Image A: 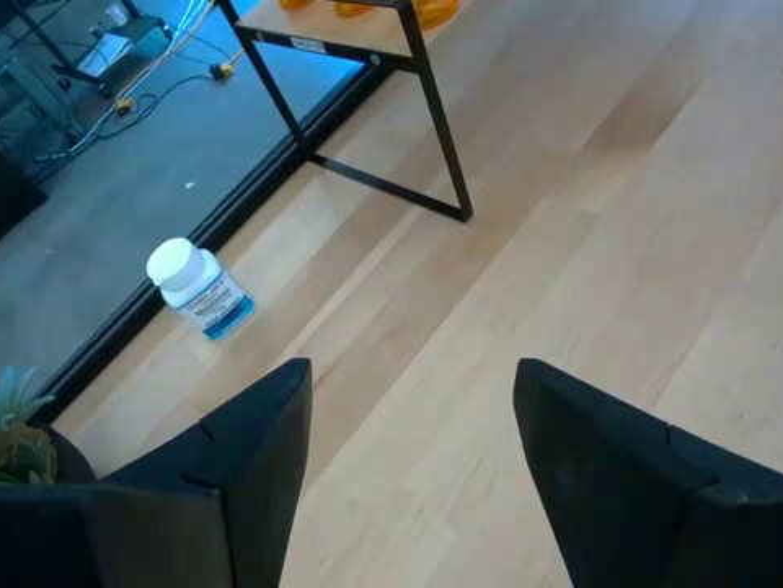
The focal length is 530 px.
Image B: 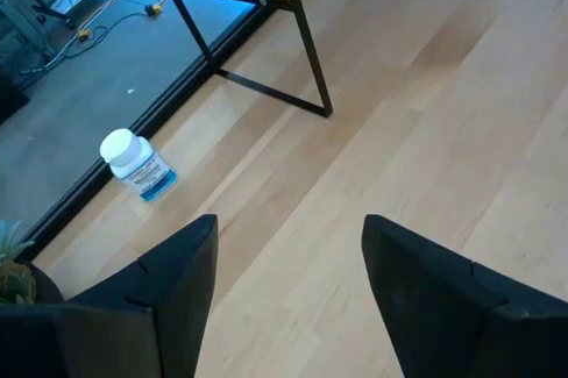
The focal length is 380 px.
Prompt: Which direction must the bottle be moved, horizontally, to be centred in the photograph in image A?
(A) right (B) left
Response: A

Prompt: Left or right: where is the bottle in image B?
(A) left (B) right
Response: A

